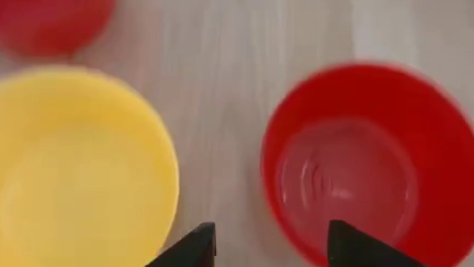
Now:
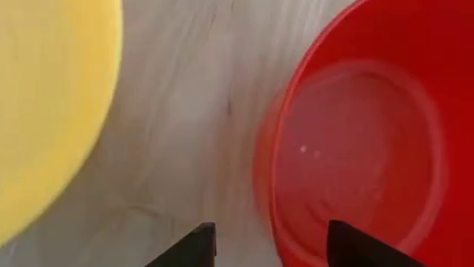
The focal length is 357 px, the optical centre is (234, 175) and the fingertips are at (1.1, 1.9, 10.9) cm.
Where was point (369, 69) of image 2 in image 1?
[332, 123]
